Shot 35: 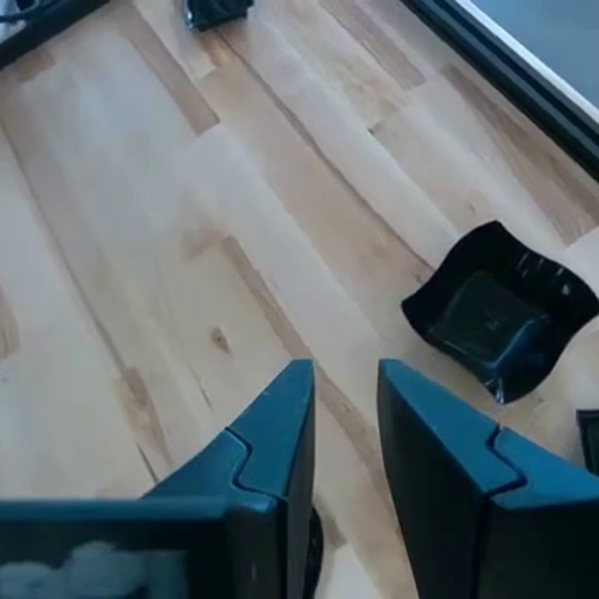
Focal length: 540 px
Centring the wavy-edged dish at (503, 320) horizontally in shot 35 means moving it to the left.
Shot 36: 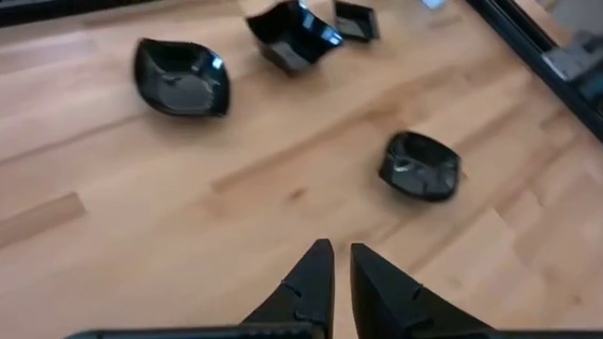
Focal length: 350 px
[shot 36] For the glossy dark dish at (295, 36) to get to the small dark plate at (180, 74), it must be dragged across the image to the left.
